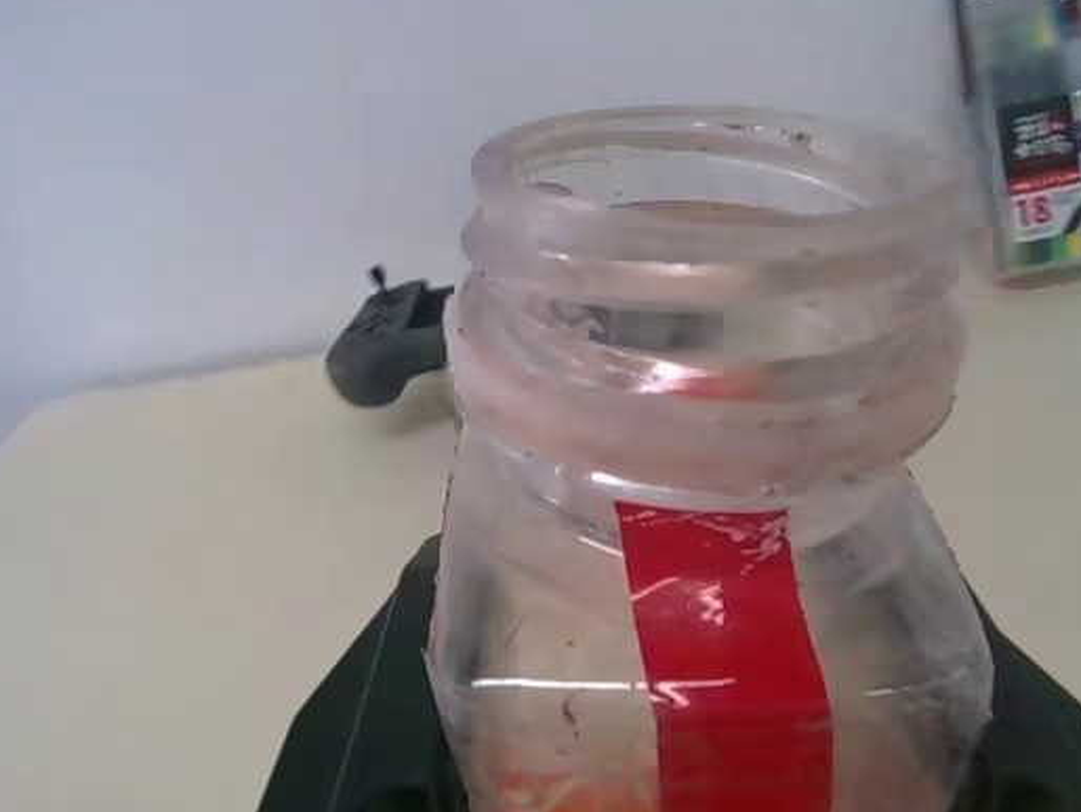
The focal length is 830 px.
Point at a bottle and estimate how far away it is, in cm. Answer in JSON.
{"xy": [726, 731], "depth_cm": 5.8}
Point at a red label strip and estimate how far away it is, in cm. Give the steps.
Position in the image: (711, 787)
Edges: (659, 741), (830, 721)
Apparent span = sqrt((830 - 659)^2 + (741 - 721)^2) = 172 px
Physical span ≈ 1.2 cm
Depth = focal length * physical span / apparent span = 830 * 1.2 / 172 = 5.8 cm
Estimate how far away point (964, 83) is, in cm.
48.1
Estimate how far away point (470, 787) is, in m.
0.06
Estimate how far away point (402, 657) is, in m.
0.07
